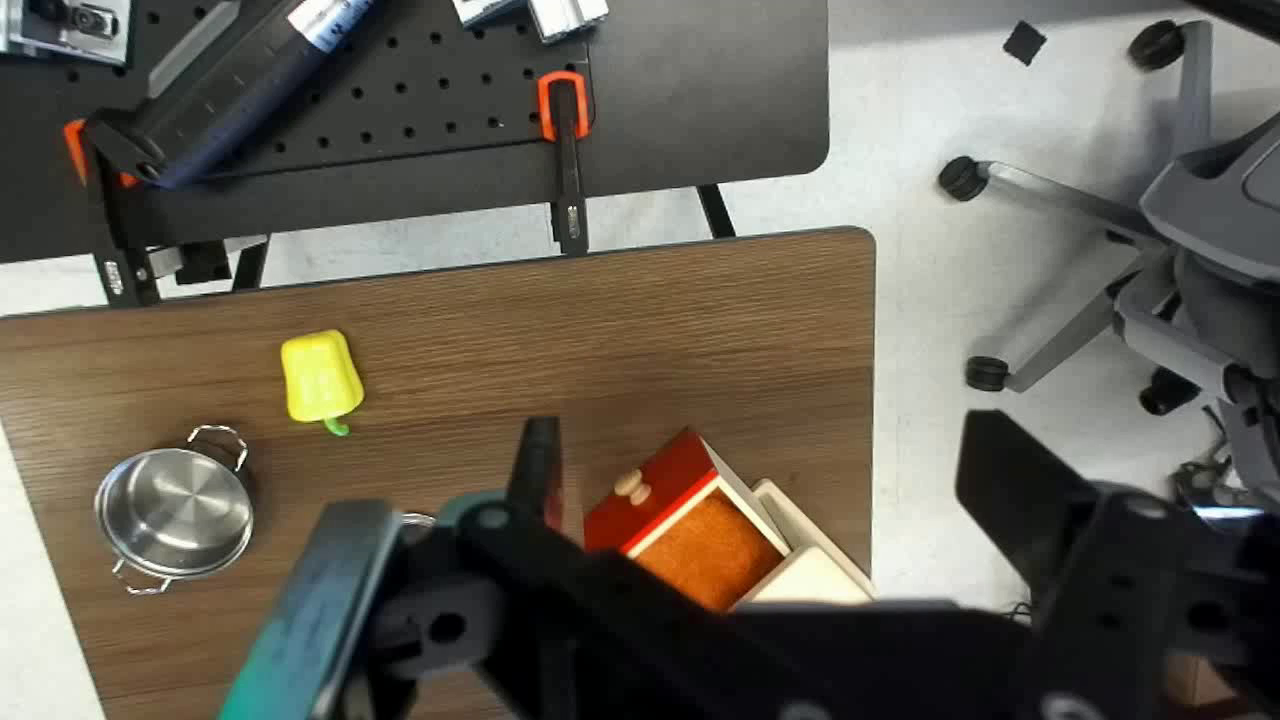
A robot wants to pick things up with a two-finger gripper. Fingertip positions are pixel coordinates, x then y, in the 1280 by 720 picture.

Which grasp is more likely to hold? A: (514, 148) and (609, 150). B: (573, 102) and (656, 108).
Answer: A

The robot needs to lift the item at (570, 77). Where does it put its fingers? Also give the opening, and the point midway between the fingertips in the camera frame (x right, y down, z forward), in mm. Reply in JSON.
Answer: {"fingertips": [[541, 165], [595, 167]], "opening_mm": 37, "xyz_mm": [-51, -134, 498]}

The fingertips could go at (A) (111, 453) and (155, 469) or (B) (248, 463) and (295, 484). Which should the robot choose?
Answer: A

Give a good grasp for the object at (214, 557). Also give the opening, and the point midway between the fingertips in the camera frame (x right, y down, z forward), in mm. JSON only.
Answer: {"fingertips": [[213, 525], [255, 555]], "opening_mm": 38, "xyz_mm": [-304, 132, 548]}

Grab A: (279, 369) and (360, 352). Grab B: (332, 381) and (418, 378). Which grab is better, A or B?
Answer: A

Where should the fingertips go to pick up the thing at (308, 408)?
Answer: [[278, 396], [374, 372]]

